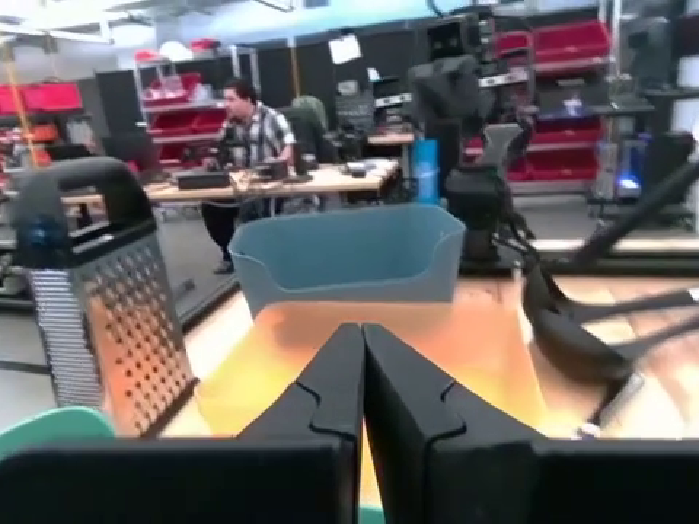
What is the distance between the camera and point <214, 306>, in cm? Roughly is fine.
68
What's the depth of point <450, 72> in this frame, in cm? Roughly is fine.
51
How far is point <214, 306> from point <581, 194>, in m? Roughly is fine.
3.79
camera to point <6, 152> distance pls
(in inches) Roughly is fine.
102
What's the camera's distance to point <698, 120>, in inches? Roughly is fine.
129
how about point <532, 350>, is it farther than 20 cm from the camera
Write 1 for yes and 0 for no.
1
